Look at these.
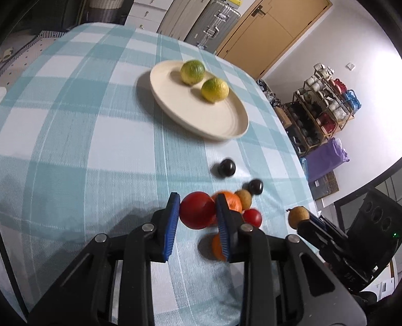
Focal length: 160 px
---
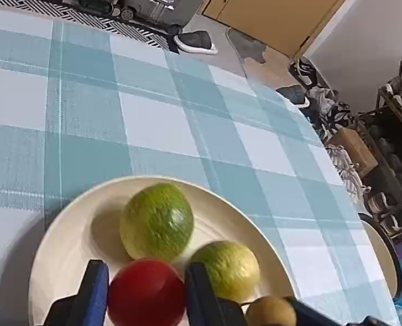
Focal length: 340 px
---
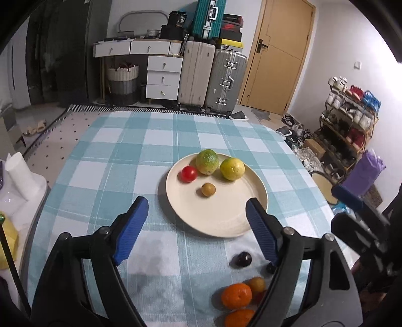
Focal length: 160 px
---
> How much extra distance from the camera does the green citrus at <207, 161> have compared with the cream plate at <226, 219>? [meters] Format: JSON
{"estimate_m": 0.047}
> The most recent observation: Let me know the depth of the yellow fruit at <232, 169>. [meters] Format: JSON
{"estimate_m": 0.301}
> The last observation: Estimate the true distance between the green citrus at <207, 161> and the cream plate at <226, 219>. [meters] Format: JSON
{"estimate_m": 0.116}
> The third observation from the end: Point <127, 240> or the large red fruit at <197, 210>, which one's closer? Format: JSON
{"estimate": "point <127, 240>"}
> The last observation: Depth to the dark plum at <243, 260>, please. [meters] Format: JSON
{"estimate_m": 0.184}
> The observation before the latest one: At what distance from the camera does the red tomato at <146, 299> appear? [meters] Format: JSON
{"estimate_m": 0.115}
